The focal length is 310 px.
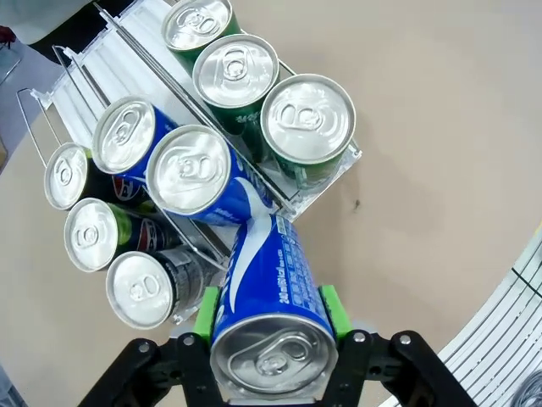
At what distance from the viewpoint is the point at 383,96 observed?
29.9 centimetres

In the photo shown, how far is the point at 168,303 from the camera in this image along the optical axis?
0.593ft

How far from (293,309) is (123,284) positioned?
0.446 feet

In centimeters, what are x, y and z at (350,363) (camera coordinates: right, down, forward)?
(2.6, 5.1, 8.9)

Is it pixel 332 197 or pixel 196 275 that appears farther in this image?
pixel 332 197

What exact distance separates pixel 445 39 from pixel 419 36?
38 mm

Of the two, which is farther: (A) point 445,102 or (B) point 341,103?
(A) point 445,102

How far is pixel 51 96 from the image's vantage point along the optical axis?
342mm

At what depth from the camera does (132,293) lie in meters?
0.182

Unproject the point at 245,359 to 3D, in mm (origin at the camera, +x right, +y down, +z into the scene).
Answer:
(-10, 57, 103)

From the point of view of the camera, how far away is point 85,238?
0.617 ft

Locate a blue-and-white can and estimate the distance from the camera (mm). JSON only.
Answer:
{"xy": [268, 289], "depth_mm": 113}

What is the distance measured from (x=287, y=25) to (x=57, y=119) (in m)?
0.336

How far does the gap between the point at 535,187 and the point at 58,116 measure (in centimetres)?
63.8

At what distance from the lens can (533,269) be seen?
15.24 inches

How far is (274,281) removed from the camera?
11.8 centimetres

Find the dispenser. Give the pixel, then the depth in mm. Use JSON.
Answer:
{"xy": [102, 64], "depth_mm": 334}

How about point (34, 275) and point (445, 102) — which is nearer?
point (445, 102)

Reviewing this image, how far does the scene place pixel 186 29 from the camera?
176mm
